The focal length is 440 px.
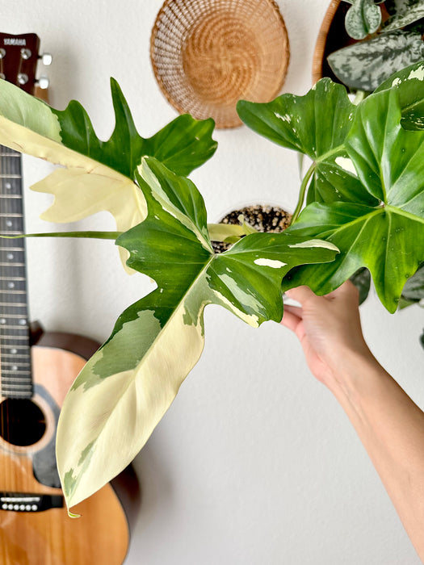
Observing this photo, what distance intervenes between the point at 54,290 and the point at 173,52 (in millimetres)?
591

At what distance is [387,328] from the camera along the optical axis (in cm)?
105

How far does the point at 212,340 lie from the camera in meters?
1.05

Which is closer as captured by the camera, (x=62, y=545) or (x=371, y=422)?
(x=371, y=422)

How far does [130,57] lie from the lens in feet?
3.09

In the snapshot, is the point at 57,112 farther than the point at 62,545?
No

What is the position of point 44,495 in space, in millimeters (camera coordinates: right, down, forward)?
(-370, 469, 960)

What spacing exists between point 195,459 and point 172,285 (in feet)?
2.83

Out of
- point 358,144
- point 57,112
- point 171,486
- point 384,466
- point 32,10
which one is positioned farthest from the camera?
point 171,486

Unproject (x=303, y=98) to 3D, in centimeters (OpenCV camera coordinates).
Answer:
(10, -20, 47)

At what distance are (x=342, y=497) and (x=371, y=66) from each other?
3.30ft

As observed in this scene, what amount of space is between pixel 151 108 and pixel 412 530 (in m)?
0.89

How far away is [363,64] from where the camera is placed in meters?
0.64

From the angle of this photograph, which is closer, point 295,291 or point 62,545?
point 295,291

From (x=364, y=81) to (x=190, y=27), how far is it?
45 centimetres

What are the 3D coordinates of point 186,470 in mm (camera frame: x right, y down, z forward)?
(-66, 481, 1114)

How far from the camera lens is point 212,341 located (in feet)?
3.44

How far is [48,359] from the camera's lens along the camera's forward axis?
3.02ft

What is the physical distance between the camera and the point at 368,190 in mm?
375

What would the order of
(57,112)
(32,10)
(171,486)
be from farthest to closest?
(171,486)
(32,10)
(57,112)

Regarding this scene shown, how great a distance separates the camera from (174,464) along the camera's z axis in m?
1.11

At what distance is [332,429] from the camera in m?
1.09

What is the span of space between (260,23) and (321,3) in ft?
0.47
